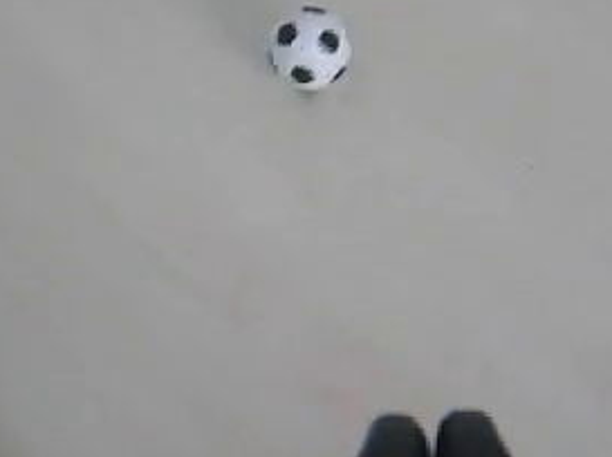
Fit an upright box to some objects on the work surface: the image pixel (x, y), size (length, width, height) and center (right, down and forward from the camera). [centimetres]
1. small soccer ball: [312, 48]; [3.3, 2.5, 3.3]; [0.5, -7.3, 47.9] cm

